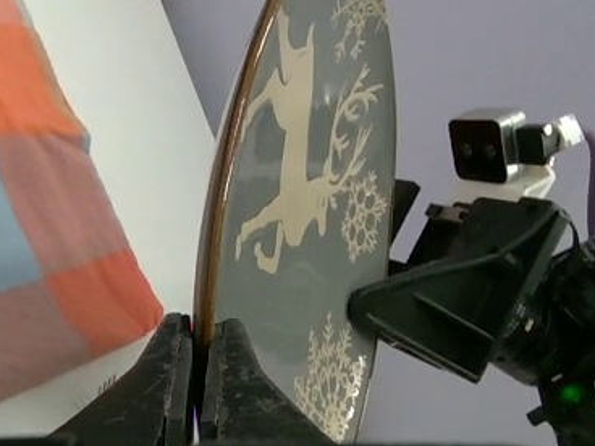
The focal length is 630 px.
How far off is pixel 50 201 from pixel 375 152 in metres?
0.286

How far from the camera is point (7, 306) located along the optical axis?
0.380m

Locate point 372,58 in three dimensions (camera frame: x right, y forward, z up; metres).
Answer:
(0.027, 0.243, 0.061)

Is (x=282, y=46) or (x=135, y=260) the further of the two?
(x=135, y=260)

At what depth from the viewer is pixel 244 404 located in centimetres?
8.8

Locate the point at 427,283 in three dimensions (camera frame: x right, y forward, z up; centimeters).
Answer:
(6.0, 30.3, -2.9)

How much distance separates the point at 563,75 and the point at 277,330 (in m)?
0.657

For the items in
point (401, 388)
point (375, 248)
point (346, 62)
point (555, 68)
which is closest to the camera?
point (346, 62)

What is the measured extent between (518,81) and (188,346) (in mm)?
724

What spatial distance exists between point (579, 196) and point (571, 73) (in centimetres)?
13.8

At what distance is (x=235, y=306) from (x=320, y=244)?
7.2 centimetres

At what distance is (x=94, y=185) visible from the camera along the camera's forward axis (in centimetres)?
52.0

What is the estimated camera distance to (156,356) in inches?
4.34

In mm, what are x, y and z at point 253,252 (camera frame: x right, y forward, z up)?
(-12, 174, -8)

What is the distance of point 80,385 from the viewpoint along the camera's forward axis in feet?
1.351

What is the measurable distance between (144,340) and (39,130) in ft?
0.605

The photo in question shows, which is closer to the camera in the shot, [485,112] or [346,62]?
[346,62]

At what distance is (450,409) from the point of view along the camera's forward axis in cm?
80.2

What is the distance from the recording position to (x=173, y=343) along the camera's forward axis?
0.386 ft

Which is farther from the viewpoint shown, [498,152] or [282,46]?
[498,152]

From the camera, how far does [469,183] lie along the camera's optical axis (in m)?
0.410

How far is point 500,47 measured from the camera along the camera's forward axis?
767 mm

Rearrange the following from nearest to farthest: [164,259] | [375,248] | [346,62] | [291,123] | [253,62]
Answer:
[253,62], [291,123], [346,62], [375,248], [164,259]
